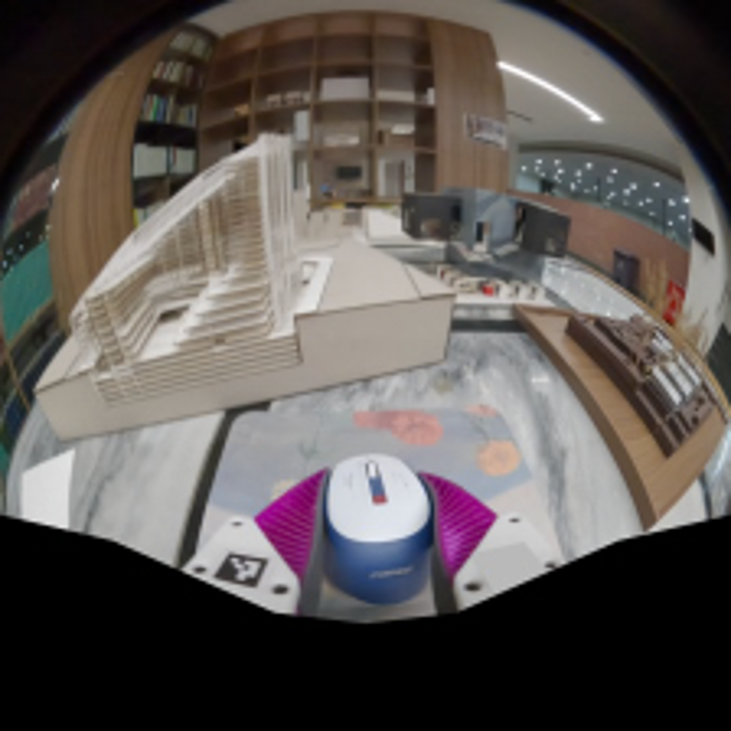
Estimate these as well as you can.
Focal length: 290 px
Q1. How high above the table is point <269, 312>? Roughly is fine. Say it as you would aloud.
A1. ninety millimetres

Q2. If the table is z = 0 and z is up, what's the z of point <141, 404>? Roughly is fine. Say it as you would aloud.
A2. twenty-nine millimetres

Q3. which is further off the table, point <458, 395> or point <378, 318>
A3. point <378, 318>

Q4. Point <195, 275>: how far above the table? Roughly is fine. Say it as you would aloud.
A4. one hundred ten millimetres

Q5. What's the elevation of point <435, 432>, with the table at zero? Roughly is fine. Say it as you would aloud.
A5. zero millimetres

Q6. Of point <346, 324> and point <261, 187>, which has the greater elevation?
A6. point <261, 187>

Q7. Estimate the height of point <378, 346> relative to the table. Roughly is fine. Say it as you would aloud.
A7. thirty-nine millimetres

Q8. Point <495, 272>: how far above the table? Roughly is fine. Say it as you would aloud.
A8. fifty-two millimetres

